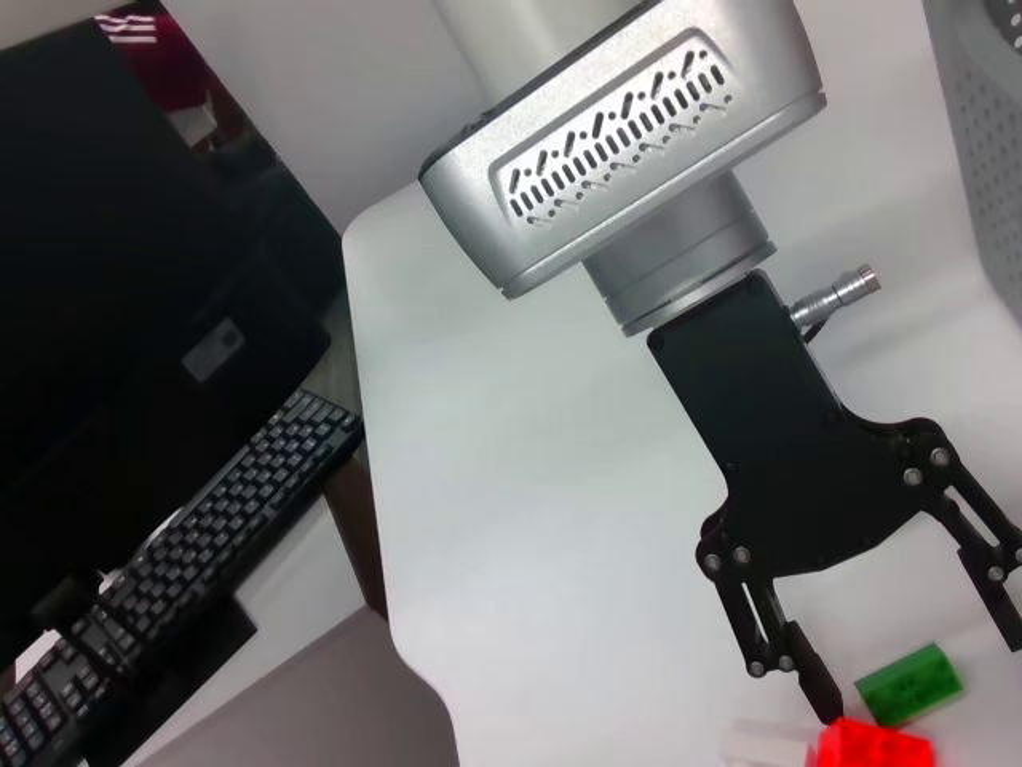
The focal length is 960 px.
> Turn the photo upside down with a half-turn. Is the small bright red block @ column 850, row 743 then to the left or right of the dark monitor?
left
> If I tell you to grab whichever is farther left in the image, which do you take, the green block @ column 917, row 683 or the dark monitor?
the dark monitor
> If a radar at the camera scanned the scene, which of the dark monitor or the green block @ column 917, row 683 would give the longer echo delay?
the dark monitor
> Which direction should the dark monitor be pushed, away from the camera or toward the camera, so it ends up the same distance from the lens as the green block @ column 917, row 683?
toward the camera
